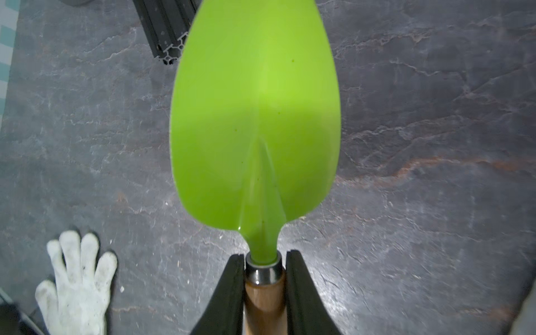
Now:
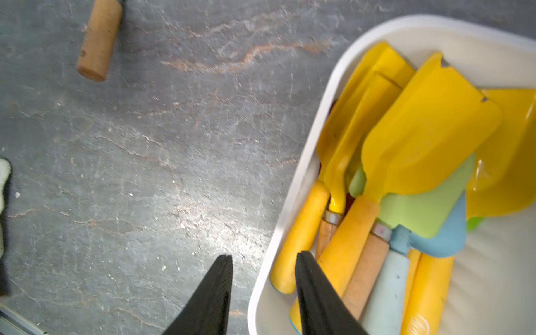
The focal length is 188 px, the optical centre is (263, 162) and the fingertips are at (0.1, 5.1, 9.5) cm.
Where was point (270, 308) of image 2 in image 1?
out of view
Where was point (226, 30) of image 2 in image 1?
[371, 137]
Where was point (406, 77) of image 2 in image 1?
out of view
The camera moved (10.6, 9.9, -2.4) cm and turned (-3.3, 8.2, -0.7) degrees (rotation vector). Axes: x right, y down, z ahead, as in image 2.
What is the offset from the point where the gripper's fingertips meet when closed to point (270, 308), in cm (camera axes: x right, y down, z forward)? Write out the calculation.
In image 1: out of view, so can't triangulate
Estimated depth ≈ 14.9 cm
Right of the camera ≈ 0.5 cm
Down from the camera ≈ 10.8 cm
From the fingertips = (right, down, depth) − fingertips = (0.5, 10.8, 14.9) − (0.1, 5.1, 9.5) = (0.4, 5.7, 5.4) cm
Between the fingers? no
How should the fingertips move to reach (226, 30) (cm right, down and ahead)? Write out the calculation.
In image 1: (371, 137)
Lens distortion: small
With the camera's turn undone = (371, 137) rotated by (3.3, -8.2, 0.7) degrees = (339, 129)
Parallax in x = 339 − 226 = 113 px
Pixels from centre = 339 − 263 = 76 px
Depth = (focal length × move right − pixels from centre × move ahead) / parallax = (188 × 10.6 − 76 × (-2.4)) / 113 = (1992.8 − (-182.4)) / 113 = 2175.2 / 113 = 19.2 cm
Right of the camera ≈ -3.8 cm
Down from the camera ≈ -12.6 cm
From the fingertips = (right, down, depth) − fingertips = (-3.8, -12.6, 19.2) − (0.1, 5.1, 9.5) = (-3.9, -17.7, 9.7) cm
Between the fingers? no
